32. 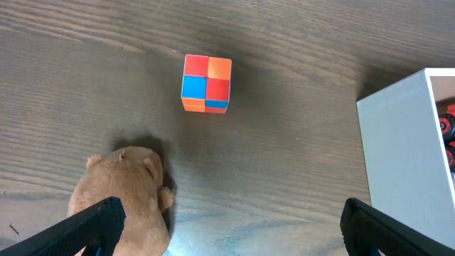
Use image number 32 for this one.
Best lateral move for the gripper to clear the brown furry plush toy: right.
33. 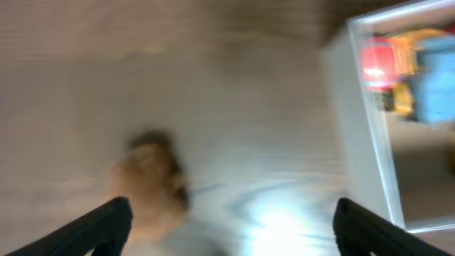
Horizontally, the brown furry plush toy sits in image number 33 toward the left.
